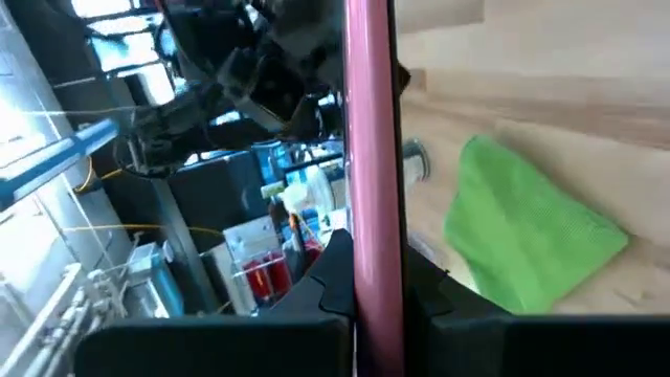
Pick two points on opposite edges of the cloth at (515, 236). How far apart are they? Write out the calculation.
True size ≈ 15.8 cm
Opposite edges: (456, 194), (580, 282)
Size in the image = √((580 − 456)² + (282 − 194)²) = 152 px
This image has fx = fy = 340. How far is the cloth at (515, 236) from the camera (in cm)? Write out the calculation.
Distance from the camera = focal length × true size ÷ size in the image = 340 × 15.8 ÷ 152 = 35.3 cm
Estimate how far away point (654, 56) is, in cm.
20.8
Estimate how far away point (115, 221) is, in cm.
393.0
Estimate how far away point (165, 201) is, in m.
4.006
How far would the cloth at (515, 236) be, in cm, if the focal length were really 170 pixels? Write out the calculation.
Distance from the camera = focal length × true size ÷ size in the image = 170 × 15.8 ÷ 152 = 17.7 cm
